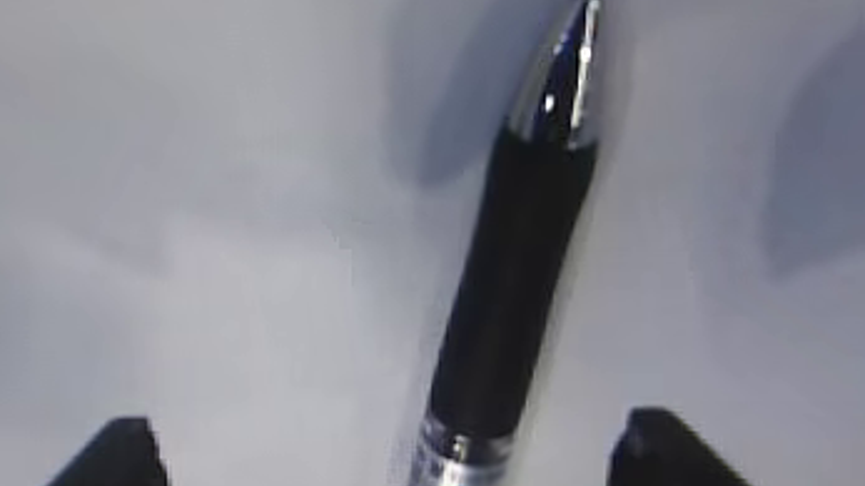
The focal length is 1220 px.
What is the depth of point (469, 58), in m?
0.139
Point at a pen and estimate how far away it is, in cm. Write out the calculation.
Pixel: (489, 417)
Edges: (427, 405), (516, 428)
Size in the image = sqrt((516 - 427)^2 + (428 - 405)^2) = 92 px
Actual size ≈ 1.1 cm
Depth = focal length * actual size / size in the image = 1220 * 1.1 / 92 = 14.6 cm
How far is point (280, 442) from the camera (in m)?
0.167
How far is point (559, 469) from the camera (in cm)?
15.8
